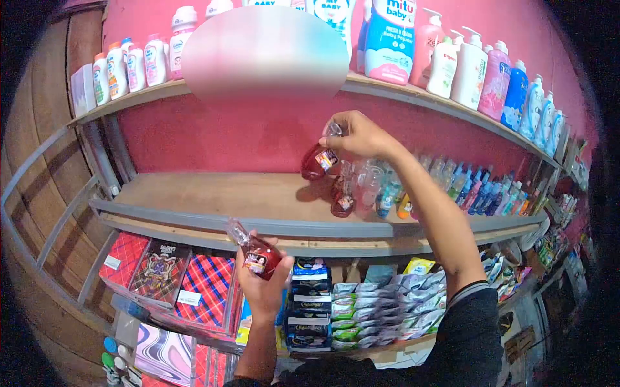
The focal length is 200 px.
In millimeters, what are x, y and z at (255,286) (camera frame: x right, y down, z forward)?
(-72, 146, 278)

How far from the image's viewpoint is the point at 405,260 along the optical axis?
716mm

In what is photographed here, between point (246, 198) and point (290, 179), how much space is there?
0.503ft

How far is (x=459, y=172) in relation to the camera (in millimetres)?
495

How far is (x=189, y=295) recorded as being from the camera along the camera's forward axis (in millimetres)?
499

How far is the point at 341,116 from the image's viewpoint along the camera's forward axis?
33.0 cm

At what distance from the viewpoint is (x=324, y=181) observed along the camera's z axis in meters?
0.635

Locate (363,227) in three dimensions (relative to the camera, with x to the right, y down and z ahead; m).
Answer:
(0.128, 0.072, 0.397)

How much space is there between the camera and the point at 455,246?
23.0 cm

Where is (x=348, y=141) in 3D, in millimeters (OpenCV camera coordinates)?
(73, -82, 300)

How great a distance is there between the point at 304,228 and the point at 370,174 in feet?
0.679

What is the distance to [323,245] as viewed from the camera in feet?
1.460

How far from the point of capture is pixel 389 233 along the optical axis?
0.398 metres

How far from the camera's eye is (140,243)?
55.6cm

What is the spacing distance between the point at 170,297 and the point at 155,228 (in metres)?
0.220
